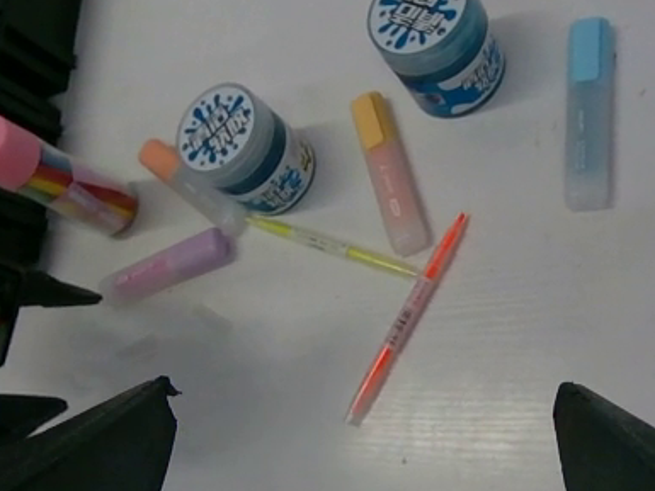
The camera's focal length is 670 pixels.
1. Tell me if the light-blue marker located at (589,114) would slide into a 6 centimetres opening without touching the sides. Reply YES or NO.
YES
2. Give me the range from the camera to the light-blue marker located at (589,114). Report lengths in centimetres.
37.3 centimetres
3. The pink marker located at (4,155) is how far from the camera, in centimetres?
42.4 centimetres
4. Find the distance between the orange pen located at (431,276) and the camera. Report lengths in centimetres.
40.1 centimetres
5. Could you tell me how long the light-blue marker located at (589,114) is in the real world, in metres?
0.113 metres
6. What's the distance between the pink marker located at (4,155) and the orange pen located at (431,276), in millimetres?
284 millimetres
